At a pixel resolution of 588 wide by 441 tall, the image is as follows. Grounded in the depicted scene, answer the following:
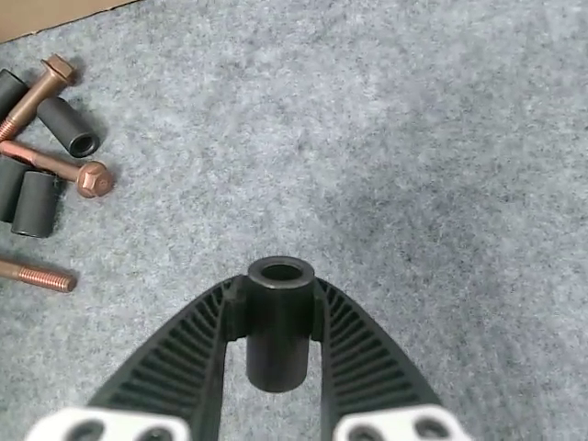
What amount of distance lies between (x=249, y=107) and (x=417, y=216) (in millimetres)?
111

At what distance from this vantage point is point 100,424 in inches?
2.84

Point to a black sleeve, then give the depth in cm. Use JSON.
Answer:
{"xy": [278, 334], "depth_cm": 12.1}

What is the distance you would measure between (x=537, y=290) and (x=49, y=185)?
0.844 feet

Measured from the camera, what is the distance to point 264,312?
0.389 ft

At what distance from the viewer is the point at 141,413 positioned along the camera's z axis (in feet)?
0.252

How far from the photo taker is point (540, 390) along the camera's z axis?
0.189 metres

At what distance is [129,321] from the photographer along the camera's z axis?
8.59 inches

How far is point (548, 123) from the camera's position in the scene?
0.214 meters

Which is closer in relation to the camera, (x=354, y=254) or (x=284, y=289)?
(x=284, y=289)

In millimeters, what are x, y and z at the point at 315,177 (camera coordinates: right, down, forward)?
(7, -23, 223)

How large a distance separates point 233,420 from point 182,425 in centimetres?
14.3

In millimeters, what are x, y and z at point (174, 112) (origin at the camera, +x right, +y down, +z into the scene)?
(-75, -63, 241)

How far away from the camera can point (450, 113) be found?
22.1 cm

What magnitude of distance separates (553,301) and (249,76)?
0.648ft

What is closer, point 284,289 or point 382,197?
point 284,289

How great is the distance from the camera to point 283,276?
0.436 ft

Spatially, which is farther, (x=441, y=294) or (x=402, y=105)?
(x=402, y=105)
